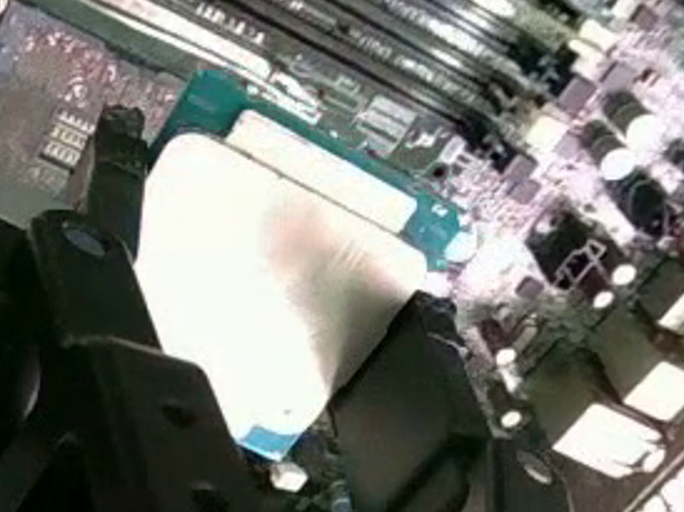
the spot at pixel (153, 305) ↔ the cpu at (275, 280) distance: 0.7 inches
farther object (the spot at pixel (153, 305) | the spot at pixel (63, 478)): the spot at pixel (153, 305)
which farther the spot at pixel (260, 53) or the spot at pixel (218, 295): the spot at pixel (260, 53)
